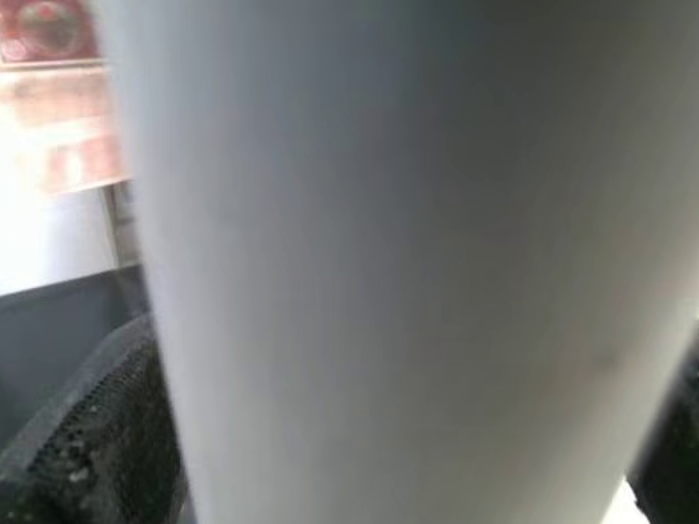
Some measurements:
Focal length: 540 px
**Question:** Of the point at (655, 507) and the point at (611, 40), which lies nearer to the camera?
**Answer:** point at (611, 40)

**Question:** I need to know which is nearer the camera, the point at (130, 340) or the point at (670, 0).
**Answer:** point at (670, 0)

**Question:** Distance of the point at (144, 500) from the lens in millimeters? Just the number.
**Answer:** 68

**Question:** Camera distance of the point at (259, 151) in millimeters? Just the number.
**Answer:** 41

